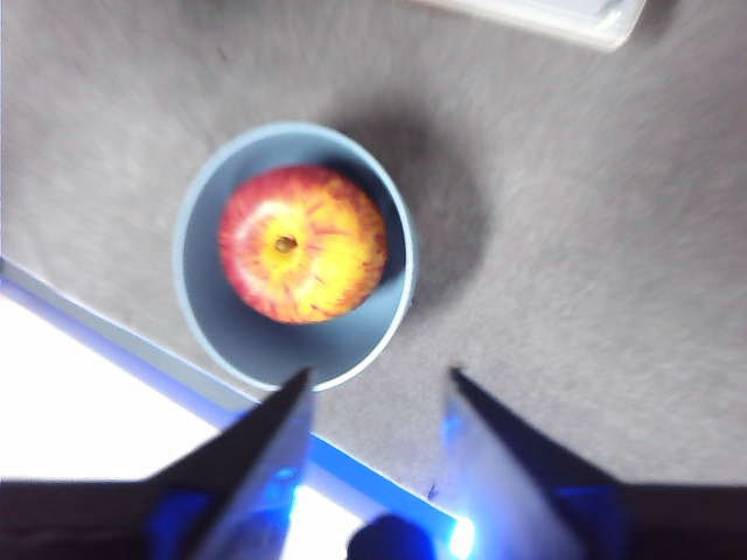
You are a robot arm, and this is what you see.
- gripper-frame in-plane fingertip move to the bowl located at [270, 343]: 6 centimeters to the left, 6 centimeters down
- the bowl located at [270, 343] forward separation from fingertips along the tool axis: 13 centimeters
